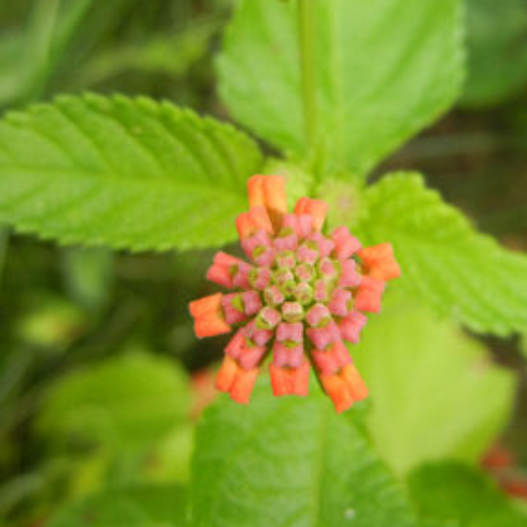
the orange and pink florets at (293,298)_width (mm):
25
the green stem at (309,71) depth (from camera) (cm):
14.7
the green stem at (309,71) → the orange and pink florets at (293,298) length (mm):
33
